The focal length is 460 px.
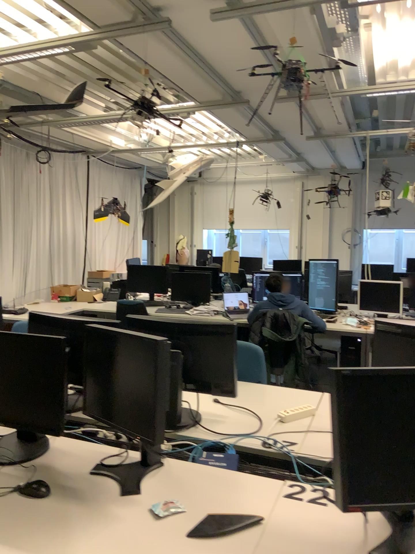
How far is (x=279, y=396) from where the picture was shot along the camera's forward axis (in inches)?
95.5

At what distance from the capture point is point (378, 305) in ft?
15.9

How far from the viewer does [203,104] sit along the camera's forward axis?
4.29m

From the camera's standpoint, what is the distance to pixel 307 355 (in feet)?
15.0

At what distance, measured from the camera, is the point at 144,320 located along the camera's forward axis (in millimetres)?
2258

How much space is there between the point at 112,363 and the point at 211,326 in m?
0.57

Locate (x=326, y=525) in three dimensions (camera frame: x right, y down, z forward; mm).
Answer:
(352, 748, 1349)

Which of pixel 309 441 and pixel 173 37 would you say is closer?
pixel 309 441

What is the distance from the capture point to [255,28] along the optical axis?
283 cm

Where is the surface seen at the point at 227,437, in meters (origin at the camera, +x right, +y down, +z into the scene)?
(0.09, 0.71, 1.96)

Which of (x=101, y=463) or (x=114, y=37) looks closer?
(x=101, y=463)

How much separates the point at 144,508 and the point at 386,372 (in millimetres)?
844

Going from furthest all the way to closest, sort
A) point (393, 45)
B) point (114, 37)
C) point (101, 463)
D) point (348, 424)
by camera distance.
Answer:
point (393, 45) > point (114, 37) > point (101, 463) > point (348, 424)

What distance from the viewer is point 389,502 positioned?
3.89 ft

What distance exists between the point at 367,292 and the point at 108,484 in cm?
395

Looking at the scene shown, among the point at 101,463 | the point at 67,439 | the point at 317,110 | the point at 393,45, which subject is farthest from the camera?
the point at 317,110

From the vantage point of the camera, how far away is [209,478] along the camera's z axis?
1.61m

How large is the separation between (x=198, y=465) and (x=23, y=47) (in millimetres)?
2946

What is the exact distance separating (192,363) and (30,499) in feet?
2.85

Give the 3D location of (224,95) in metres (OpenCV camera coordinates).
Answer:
(0.16, -1.56, 4.07)

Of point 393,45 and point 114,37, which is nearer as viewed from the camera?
point 114,37

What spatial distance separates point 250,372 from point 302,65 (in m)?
1.73

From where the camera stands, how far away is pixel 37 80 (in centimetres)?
420
